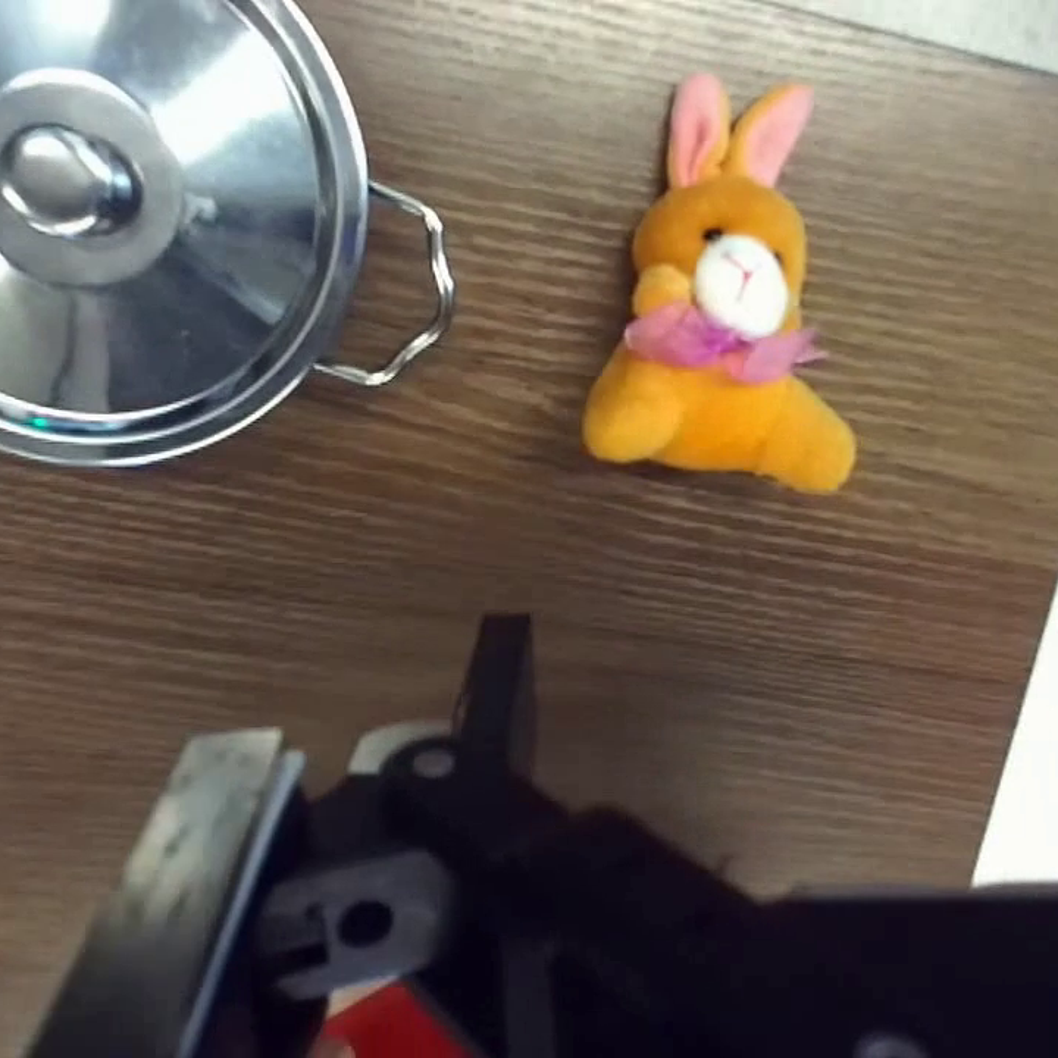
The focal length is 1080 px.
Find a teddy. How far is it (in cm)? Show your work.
Location: (723, 388)
Endpoints: (714, 473), (773, 86)
Apparent size = sqrt((773 - 714)**2 + (473 - 86)**2) = 391 px
Physical size ~ 8.2 cm
Distance from the camera = focal length * physical size / apparent size = 1080 * 8.2 / 391 = 22.6 cm
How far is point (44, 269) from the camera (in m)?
0.19
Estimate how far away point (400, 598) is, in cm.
24.5
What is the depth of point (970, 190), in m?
0.24
